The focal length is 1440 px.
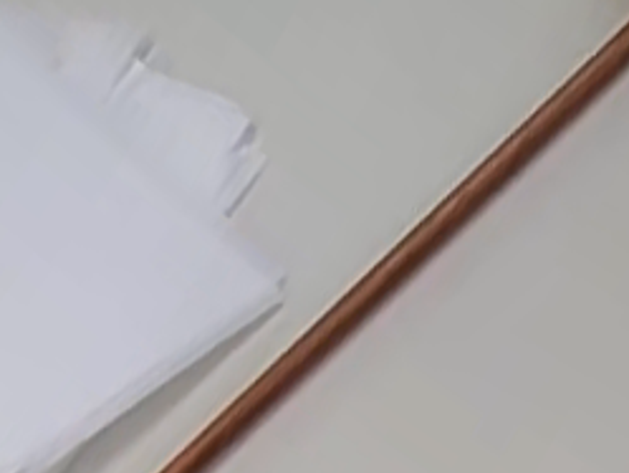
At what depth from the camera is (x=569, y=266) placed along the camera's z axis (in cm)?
44.4

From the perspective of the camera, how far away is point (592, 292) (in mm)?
447

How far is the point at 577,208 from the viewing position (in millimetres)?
444

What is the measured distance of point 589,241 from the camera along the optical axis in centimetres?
44.7

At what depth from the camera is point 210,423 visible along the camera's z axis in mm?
315

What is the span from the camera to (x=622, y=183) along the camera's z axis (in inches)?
17.50
